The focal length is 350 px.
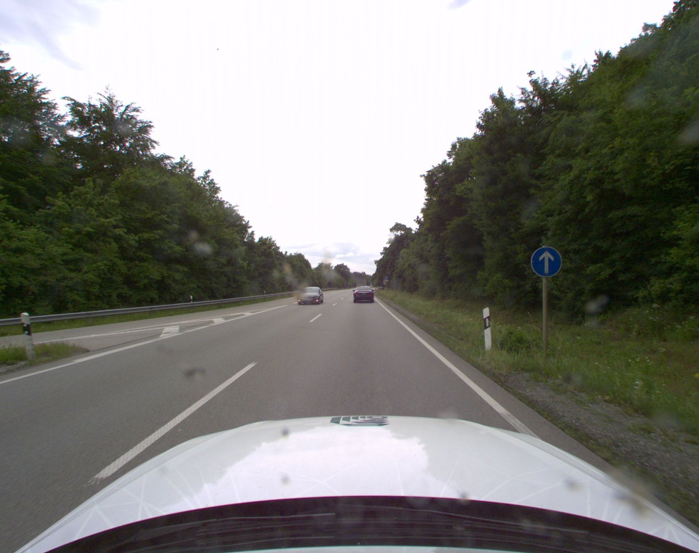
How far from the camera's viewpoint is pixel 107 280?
2349 centimetres

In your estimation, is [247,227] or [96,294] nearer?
[96,294]

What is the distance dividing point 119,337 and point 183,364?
6073 millimetres

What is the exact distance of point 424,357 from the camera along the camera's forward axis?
713 cm

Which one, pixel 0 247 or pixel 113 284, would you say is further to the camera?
pixel 113 284

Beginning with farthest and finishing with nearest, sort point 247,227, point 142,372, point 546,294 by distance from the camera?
point 247,227, point 546,294, point 142,372

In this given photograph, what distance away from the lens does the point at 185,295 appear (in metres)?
29.5

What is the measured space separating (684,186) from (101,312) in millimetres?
24433

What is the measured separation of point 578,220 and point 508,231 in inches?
116

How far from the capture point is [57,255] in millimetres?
20599

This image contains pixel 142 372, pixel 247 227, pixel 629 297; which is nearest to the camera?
pixel 142 372

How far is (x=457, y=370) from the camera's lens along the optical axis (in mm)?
6007

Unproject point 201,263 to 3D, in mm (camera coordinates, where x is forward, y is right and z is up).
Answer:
(31123, -12981, 1124)

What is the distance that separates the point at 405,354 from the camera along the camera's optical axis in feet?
24.8

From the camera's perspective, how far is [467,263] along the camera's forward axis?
24.8 metres

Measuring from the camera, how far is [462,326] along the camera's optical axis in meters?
10.8

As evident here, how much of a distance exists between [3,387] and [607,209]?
1354 centimetres

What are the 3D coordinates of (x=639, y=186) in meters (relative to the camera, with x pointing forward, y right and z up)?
(7.92, 6.61, 2.03)

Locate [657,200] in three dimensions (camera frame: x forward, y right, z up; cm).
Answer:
(795, 706, 172)

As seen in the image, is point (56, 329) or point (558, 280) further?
point (56, 329)

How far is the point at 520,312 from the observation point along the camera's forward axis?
1461 cm

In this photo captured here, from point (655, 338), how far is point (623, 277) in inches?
82.9

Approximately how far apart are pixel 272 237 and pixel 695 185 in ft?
237
